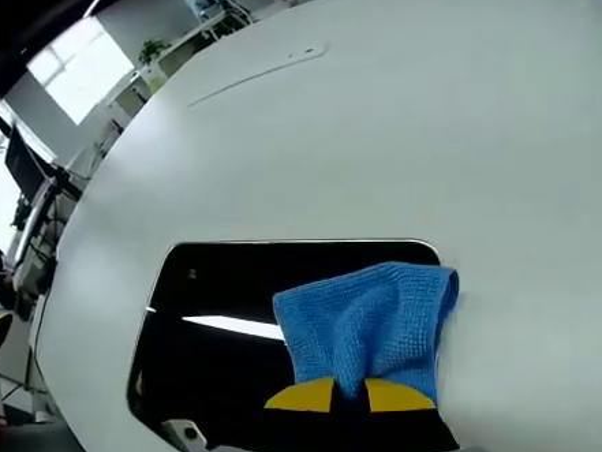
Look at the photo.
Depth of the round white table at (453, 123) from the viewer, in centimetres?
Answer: Close to 19.1 cm.
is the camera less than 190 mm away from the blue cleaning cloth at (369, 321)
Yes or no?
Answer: Yes.
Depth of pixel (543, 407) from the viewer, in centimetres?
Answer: Its depth is about 7.7 cm.
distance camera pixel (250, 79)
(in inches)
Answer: Somewhere near 16.3 in.
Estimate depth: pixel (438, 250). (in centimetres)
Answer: The depth is 14.6 cm.
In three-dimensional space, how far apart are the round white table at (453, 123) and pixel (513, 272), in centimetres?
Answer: Approximately 12.7 cm.
